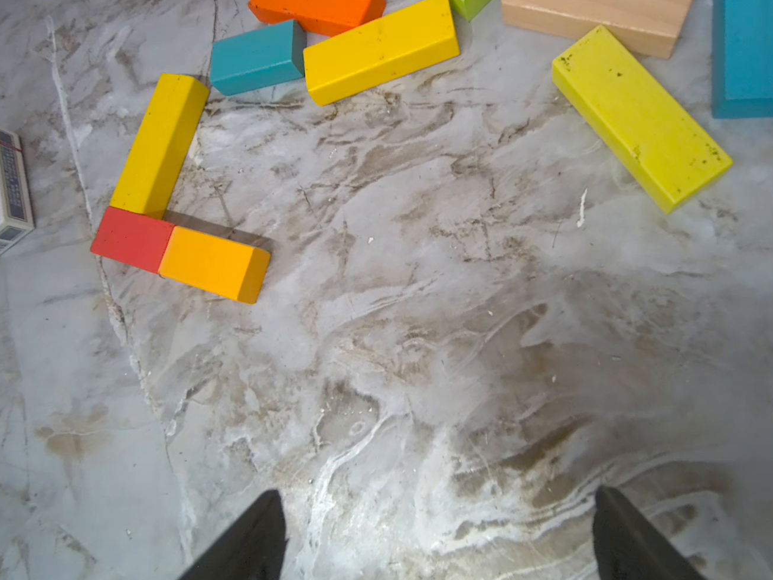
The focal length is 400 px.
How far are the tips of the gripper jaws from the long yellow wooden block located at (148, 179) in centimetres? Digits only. 26.7
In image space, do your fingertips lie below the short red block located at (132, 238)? yes
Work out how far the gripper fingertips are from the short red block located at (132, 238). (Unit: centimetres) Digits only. 25.2
